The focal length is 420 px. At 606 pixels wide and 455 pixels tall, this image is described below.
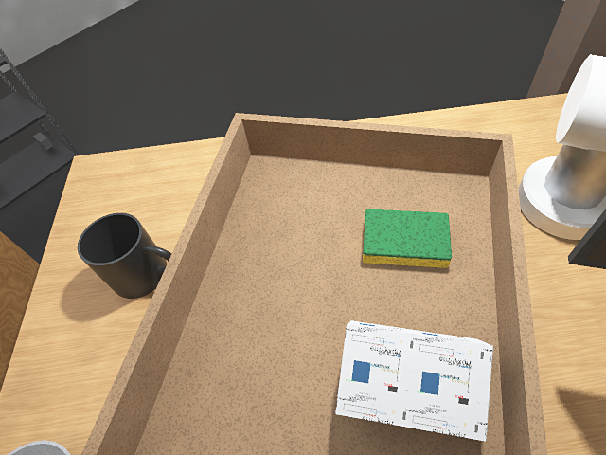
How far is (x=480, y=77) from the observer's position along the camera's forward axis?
6.701 ft

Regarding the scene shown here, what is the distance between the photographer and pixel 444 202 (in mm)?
596

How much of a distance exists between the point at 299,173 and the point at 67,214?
0.356 meters

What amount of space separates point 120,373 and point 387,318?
0.969 feet

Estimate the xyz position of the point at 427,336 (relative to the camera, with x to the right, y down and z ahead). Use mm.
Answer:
(118, 103, 391)

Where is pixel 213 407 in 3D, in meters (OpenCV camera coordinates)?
(-0.097, 0.196, 0.465)

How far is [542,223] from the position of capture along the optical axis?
54.5 centimetres

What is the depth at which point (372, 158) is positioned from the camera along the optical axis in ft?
2.097

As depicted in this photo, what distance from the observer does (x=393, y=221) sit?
21.80 inches

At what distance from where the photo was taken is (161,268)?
55.1cm

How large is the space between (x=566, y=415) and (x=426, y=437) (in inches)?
5.90

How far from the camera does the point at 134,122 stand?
6.797ft

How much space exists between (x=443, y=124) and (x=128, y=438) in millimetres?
622

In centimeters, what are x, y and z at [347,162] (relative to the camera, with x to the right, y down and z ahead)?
(7.2, -10.2, 65.7)

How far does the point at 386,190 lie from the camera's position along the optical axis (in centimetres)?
62.0

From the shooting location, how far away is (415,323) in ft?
1.628

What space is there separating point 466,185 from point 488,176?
0.126ft

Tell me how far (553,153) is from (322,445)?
54.3 cm
